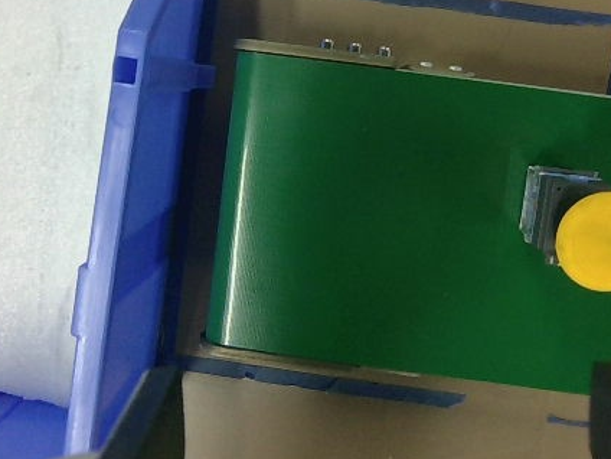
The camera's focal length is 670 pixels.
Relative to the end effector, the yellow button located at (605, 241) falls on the right.
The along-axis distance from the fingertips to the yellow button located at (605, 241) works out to 4.1 in.
